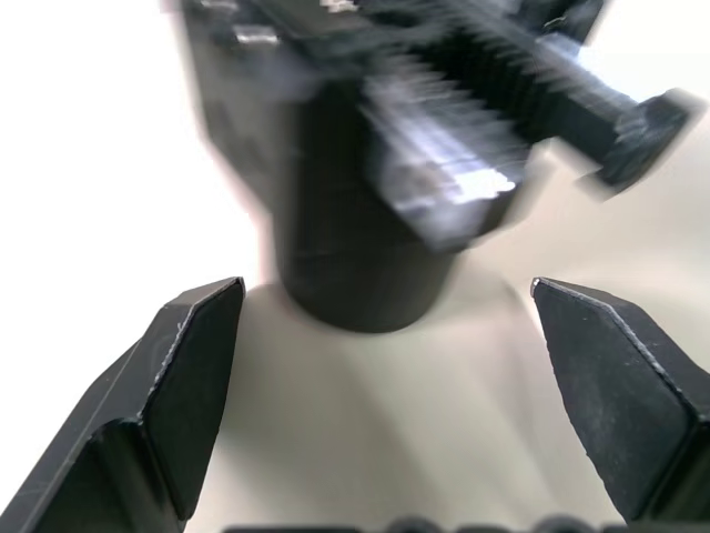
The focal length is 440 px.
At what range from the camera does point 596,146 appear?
61mm

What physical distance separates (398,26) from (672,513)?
0.08 meters

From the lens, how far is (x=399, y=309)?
0.10m

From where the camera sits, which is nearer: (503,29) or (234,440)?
(503,29)

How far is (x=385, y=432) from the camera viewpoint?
90 mm

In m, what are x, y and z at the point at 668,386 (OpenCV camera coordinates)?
(0.044, 0.017, 0.060)

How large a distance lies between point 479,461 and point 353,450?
0.03m

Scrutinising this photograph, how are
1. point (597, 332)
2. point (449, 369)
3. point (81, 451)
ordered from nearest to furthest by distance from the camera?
point (81, 451) < point (597, 332) < point (449, 369)

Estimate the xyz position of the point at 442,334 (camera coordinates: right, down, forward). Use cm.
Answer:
(2.1, 1.6, 10.3)

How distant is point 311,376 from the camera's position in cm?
9.5

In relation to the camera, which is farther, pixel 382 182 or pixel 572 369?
pixel 572 369

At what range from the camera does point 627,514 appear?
0.221 ft

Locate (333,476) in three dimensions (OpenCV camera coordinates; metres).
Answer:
(-0.004, 0.041, 0.084)

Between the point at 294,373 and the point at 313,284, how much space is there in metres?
0.02

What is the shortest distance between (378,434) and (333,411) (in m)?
0.01

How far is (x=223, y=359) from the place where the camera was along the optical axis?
84mm

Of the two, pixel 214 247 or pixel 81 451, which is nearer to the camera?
pixel 81 451

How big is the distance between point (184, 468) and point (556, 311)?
7.4 cm

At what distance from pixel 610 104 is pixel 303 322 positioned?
0.07 meters

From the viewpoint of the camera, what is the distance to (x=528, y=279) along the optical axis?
111mm

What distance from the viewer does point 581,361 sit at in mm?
80

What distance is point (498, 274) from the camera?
4.38 inches

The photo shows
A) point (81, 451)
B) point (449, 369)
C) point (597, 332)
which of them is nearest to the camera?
point (81, 451)
